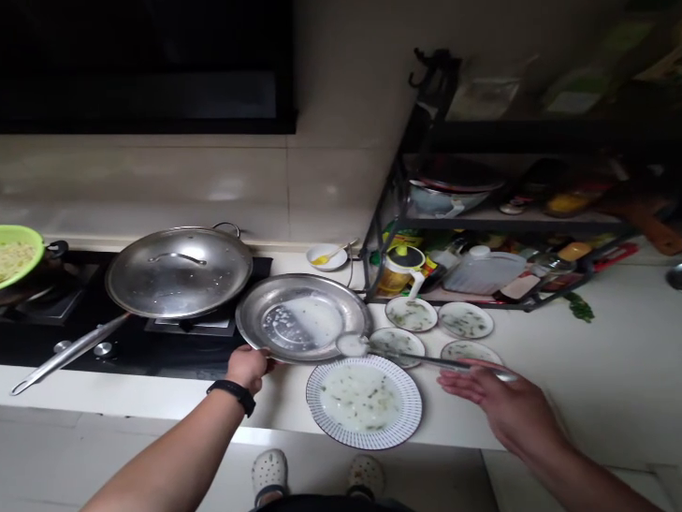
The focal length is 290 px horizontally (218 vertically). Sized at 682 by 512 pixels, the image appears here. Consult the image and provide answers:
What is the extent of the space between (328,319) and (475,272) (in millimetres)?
366

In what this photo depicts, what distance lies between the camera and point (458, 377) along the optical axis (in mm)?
429

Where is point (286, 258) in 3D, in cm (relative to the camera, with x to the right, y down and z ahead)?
(-16.3, 1.2, 82.9)

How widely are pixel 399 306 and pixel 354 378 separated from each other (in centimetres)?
24.8

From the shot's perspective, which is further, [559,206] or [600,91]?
[559,206]

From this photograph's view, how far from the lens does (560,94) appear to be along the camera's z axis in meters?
0.481

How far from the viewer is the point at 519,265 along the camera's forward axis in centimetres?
72.9

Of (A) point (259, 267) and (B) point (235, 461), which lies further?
(B) point (235, 461)

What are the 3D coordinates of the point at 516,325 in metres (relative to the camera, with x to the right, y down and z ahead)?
(0.415, 0.227, 0.784)

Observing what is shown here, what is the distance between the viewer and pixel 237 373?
40.2cm

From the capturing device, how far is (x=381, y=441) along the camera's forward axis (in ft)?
1.556

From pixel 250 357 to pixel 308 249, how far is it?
17.51 inches

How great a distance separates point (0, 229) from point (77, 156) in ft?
1.418

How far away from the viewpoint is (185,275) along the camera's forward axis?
556 millimetres

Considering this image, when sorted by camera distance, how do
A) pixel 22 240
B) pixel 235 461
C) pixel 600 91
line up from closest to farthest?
1. pixel 600 91
2. pixel 22 240
3. pixel 235 461

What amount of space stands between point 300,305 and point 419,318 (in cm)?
28.2

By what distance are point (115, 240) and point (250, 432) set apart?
1.200 metres

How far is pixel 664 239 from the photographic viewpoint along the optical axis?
52.9 cm

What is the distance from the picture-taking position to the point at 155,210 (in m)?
0.861

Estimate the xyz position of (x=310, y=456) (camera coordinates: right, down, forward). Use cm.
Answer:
(-12.0, 107.0, 106.5)

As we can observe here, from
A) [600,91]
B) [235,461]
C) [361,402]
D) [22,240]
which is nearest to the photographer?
[600,91]

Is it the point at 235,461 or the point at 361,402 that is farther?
the point at 235,461

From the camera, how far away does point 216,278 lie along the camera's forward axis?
0.567 m
